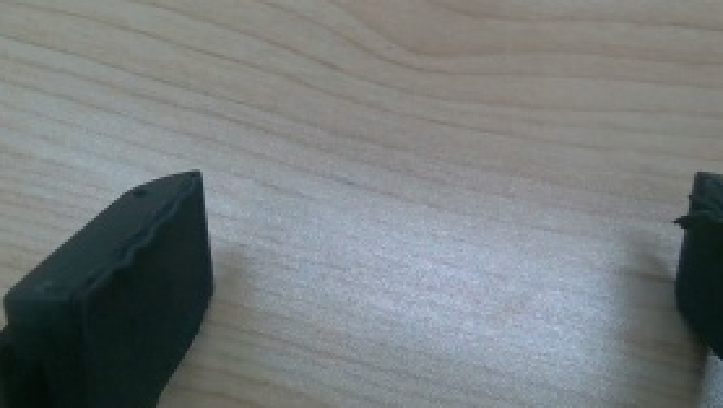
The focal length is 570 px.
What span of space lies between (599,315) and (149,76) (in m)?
0.105

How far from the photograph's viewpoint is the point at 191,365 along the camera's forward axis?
0.101 meters

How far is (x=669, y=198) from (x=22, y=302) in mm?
108

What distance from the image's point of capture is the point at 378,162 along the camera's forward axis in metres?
0.115

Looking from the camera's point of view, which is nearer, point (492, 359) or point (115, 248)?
point (115, 248)

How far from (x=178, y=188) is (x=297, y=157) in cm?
3.6

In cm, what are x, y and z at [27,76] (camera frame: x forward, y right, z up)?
(12.7, -7.4, 2.8)

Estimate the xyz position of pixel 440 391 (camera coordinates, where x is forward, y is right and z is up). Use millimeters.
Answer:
(97, 14, -31)

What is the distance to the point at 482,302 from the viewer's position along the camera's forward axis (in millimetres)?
102

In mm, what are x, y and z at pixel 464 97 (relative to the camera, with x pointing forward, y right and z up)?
(120, 22, 23)

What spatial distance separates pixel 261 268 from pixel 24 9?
0.295ft

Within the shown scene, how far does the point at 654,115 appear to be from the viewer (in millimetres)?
116

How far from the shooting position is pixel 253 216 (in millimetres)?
111

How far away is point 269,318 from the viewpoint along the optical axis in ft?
0.339

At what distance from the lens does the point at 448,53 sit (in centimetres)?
12.5

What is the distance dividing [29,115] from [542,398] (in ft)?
0.383

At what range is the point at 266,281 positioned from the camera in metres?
0.106

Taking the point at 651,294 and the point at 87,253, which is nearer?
the point at 87,253

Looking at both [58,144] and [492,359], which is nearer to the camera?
[492,359]

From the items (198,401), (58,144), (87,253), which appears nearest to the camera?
(87,253)

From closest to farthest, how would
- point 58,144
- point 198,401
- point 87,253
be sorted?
point 87,253 < point 198,401 < point 58,144

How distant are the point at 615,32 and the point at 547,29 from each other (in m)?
0.016

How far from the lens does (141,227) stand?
2.89 inches
